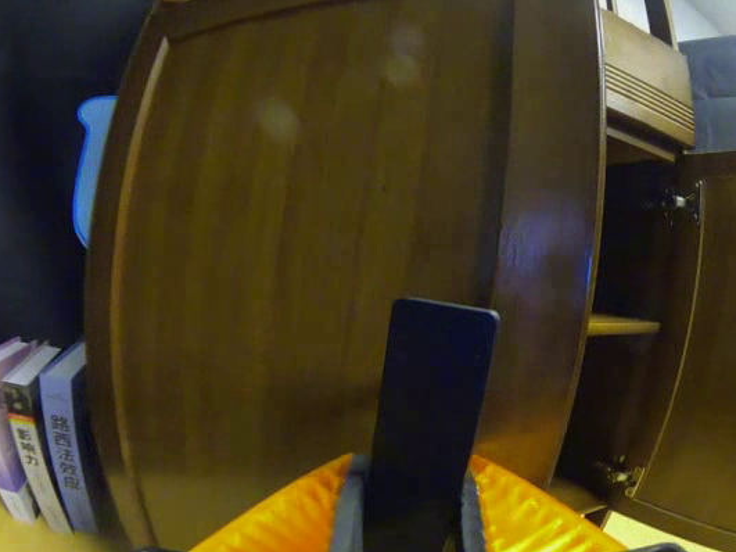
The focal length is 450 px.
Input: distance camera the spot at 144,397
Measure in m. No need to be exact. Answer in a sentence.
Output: The spot at 144,397 appears at a camera distance of 0.24 metres.
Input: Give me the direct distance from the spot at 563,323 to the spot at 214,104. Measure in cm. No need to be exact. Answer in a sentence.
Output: The actual distance between the spot at 563,323 and the spot at 214,104 is close to 20 centimetres.
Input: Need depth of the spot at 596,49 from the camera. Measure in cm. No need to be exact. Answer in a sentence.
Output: From where the picture was taken, the spot at 596,49 is about 11 centimetres away.
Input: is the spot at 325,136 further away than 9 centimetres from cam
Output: yes
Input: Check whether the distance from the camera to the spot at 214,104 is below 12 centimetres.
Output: no
